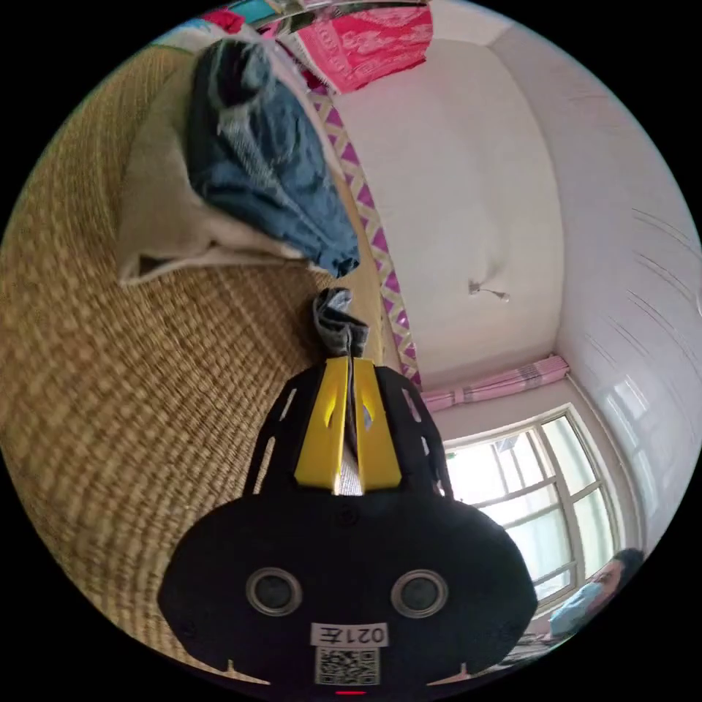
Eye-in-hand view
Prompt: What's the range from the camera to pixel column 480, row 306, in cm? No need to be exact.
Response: 229 centimetres.

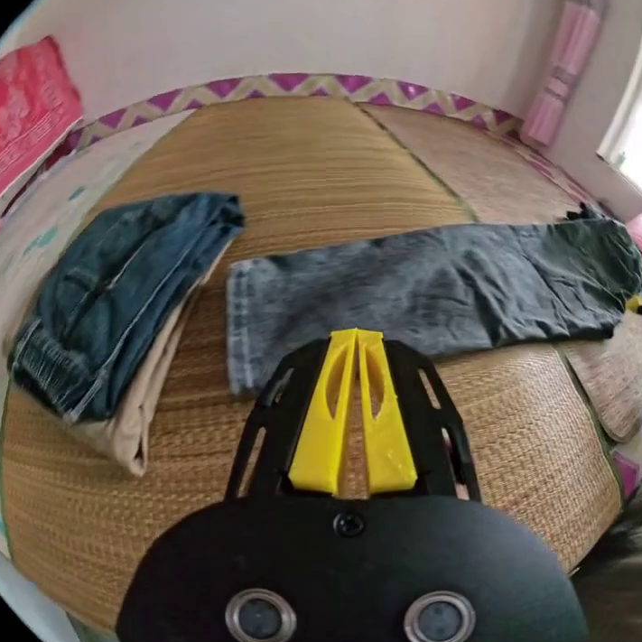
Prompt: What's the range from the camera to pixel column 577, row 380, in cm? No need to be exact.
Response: 33 centimetres.

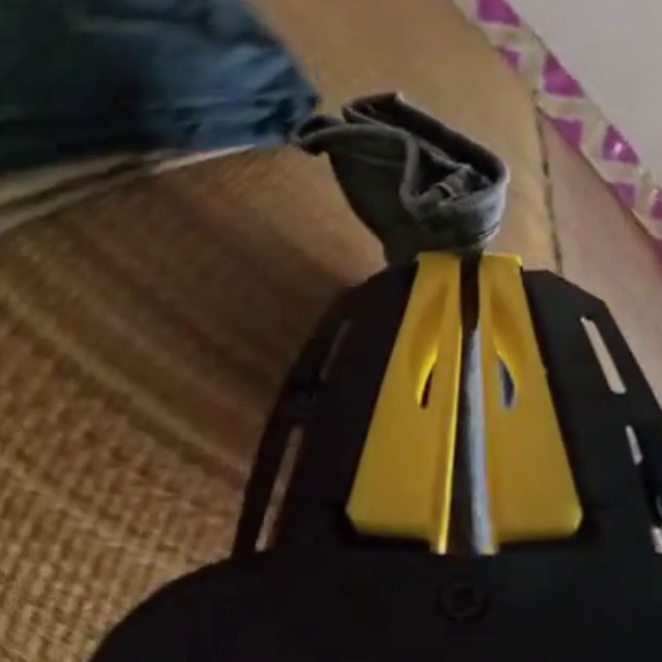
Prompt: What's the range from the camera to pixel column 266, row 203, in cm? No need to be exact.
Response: 48 centimetres.

